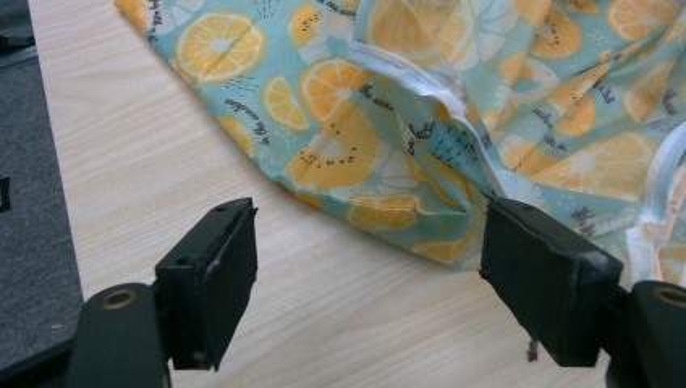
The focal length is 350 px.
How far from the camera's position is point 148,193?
0.186 m

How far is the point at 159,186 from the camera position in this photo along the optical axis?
0.615 feet

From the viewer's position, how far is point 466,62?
0.178 meters

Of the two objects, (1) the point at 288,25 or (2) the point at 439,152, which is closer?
(2) the point at 439,152

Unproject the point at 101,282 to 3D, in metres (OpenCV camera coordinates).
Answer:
(-0.118, 0.043, 0.169)

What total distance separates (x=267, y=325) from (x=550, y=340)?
119mm

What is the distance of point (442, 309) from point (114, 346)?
0.457 ft

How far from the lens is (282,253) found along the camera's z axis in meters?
0.172

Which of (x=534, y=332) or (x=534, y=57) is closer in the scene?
(x=534, y=332)

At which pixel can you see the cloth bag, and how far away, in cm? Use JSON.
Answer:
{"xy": [452, 104], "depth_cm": 13.6}

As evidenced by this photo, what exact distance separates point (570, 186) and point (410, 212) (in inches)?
3.12

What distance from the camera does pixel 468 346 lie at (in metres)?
0.155

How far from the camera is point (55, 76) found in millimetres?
216

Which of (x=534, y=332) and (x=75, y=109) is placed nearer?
(x=534, y=332)

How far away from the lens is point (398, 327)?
0.159 m

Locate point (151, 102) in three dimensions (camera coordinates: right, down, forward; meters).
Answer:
(-0.114, -0.054, 0.207)

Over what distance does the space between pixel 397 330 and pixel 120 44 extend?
239 millimetres

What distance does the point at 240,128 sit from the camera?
0.193m
